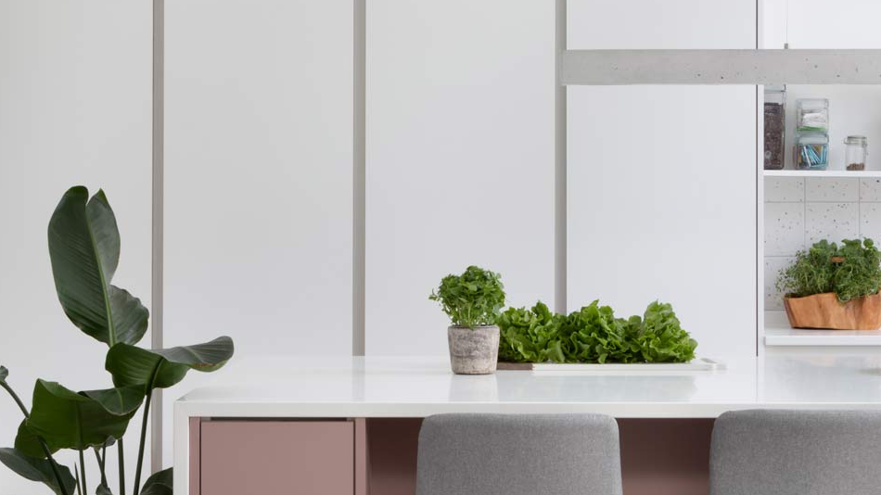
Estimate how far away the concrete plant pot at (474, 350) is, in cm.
353.7
